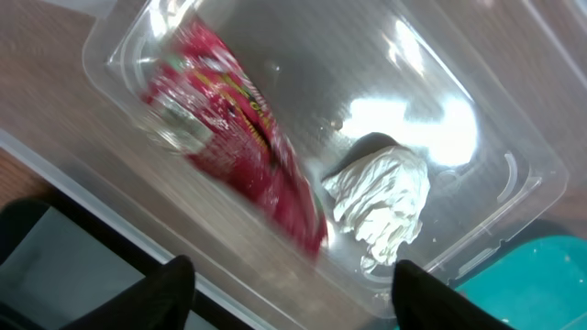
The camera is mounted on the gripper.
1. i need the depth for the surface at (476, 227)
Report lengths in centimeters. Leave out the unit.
24.1
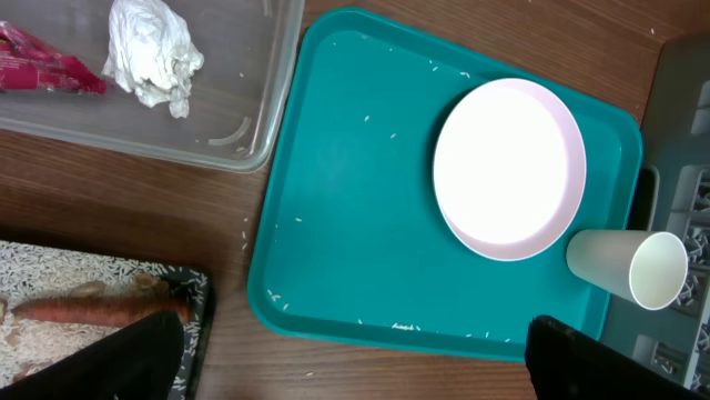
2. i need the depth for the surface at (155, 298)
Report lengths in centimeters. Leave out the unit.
29.9
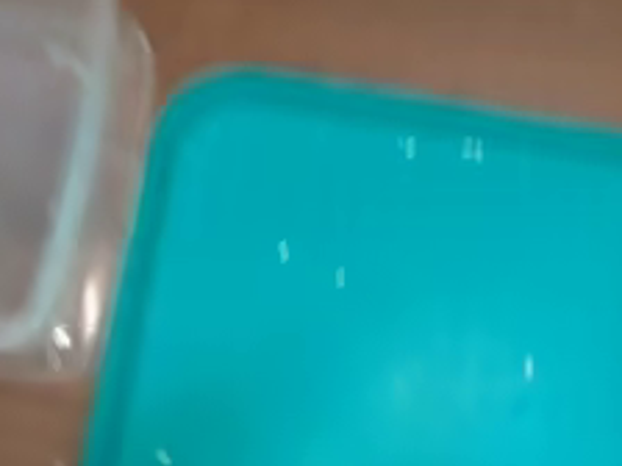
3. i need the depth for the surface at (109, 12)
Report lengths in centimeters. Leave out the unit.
39.9
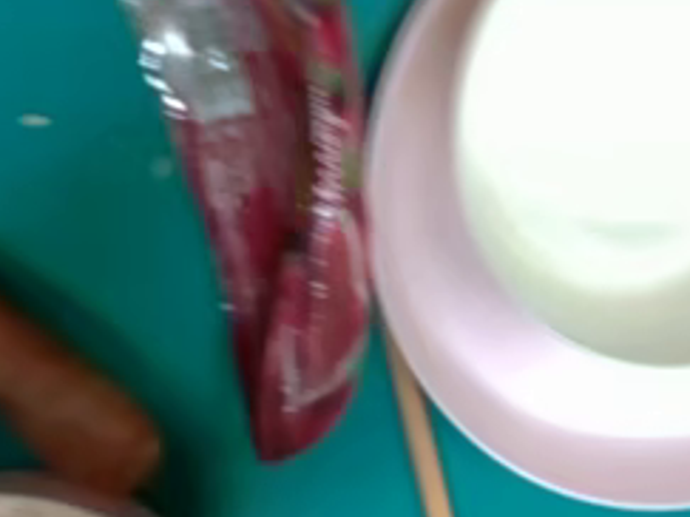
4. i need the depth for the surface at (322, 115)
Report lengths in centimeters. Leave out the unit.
21.8
